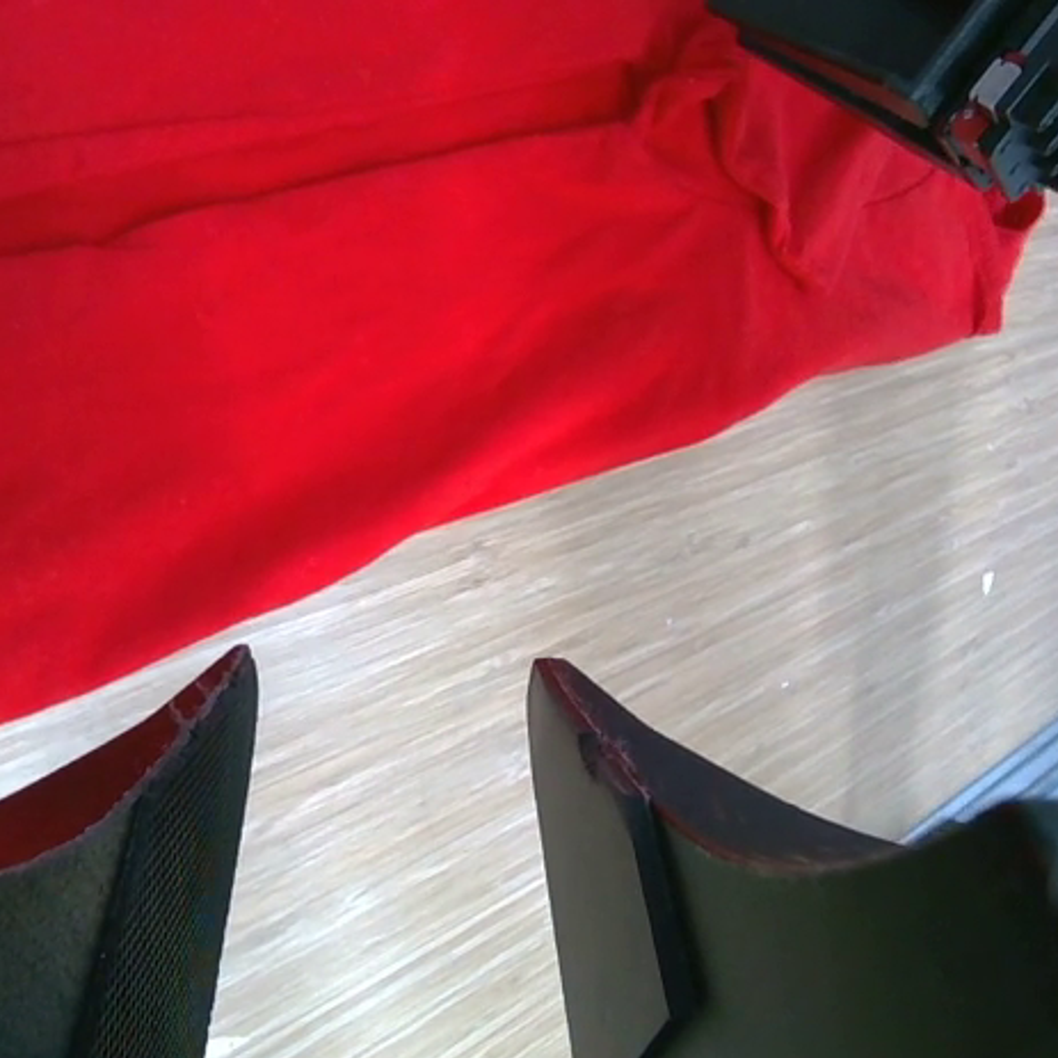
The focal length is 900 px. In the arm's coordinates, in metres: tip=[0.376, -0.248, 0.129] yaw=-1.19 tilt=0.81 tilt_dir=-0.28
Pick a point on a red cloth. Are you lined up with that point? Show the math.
Red cloth: at (103, 321)
Where the gripper would land if it went straight down: (182, 535)
Offset right in the image: about -0.015 m
Offset up in the image: about 0.054 m
Image right, in the arm's axes = (cos(yaw), sin(yaw)) = (cos(-1.19), sin(-1.19)) = (0.372, -0.928)
Image up, in the arm's axes = (-sin(yaw), cos(yaw)) = (0.928, 0.372)
Move = offset right * image right + offset up * image up = -0.015 * (0.372, -0.928) + 0.054 * (0.928, 0.372) = (0.045, 0.034) m
Goal = tip + move = (0.376, -0.248) + (0.045, 0.034) = (0.421, -0.214) m
Distance to move = sqrt(0.045^2 + 0.034^2) = 0.056 m
Lined up (within 0.02 m)? 0.056 >= 0.02, so no
